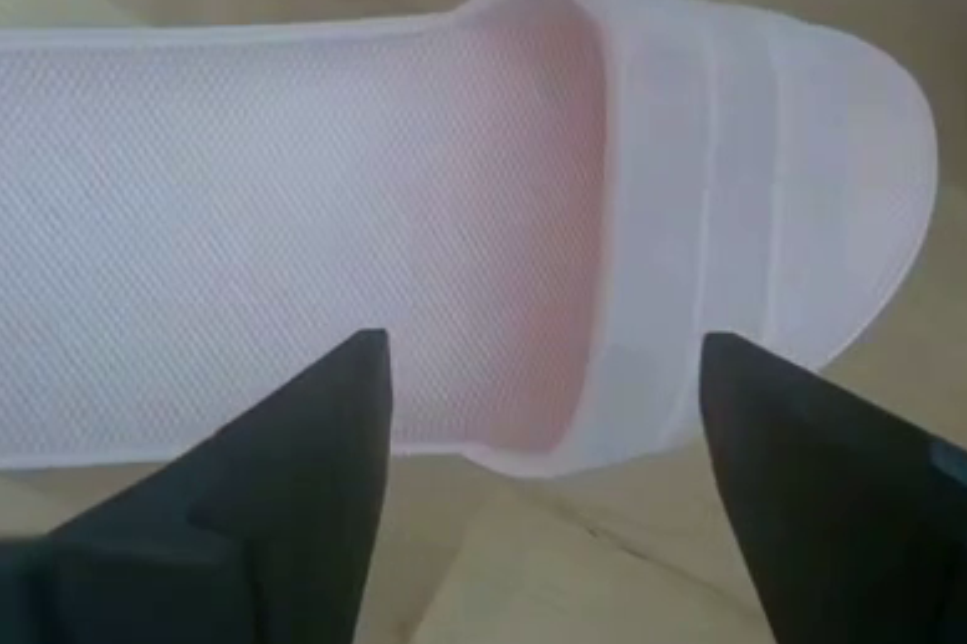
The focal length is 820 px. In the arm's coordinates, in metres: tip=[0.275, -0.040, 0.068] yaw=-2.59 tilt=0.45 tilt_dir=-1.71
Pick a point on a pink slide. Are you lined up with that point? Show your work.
Pink slide: at (55, 230)
Where the gripper would land: (462, 321)
Error right in the image: about -0.073 m
Error up in the image: about 0.019 m
Image right, in the arm's axes = (cos(yaw), sin(yaw)) = (cos(-2.59), sin(-2.59)) = (-0.852, -0.524)
Image up, in the arm's axes = (-sin(yaw), cos(yaw)) = (0.524, -0.852)
Move = error right * image right + error up * image up = -0.073 * (-0.852, -0.524) + 0.019 * (0.524, -0.852) = (0.072, 0.022) m
Goal = tip + move = (0.275, -0.040) + (0.072, 0.022) = (0.347, -0.018) m
Distance to move = sqrt(0.072^2 + 0.022^2) = 0.075 m
Lined up (within 0.02 m)? 0.075 >= 0.02, so no
